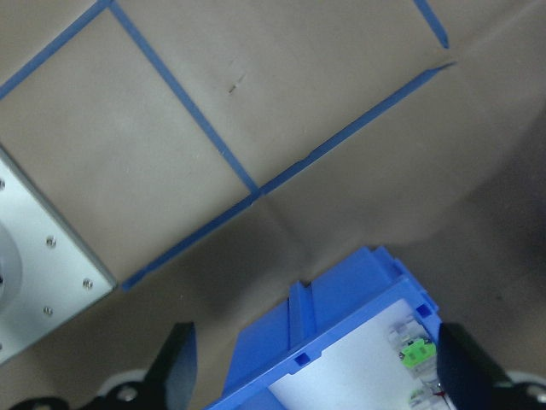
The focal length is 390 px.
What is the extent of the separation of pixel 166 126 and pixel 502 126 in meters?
0.324

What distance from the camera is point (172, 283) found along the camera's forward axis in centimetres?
42.2

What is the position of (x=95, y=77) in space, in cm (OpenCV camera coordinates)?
(-17.5, -12.4, 38.2)

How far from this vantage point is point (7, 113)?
392 mm

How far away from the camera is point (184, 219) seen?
1.337 ft

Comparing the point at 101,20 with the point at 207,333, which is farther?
the point at 207,333

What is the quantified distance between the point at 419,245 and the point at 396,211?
4.3 centimetres

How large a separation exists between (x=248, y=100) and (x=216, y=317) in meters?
0.231

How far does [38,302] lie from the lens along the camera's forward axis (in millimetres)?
423

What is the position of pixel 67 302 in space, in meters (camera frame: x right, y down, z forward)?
(-0.224, 0.105, 0.423)

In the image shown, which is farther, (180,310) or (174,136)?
(180,310)

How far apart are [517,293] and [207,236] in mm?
326

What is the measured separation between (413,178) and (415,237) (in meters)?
0.061

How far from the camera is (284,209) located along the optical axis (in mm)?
401

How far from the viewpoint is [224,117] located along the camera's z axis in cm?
38.5

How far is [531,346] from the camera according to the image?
41.9 centimetres

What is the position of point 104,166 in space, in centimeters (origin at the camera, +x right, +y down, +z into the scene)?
(-17.4, -3.9, 40.0)

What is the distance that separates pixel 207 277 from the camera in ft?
1.376

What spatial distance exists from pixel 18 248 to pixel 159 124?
20.0cm

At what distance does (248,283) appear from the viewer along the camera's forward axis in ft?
1.374
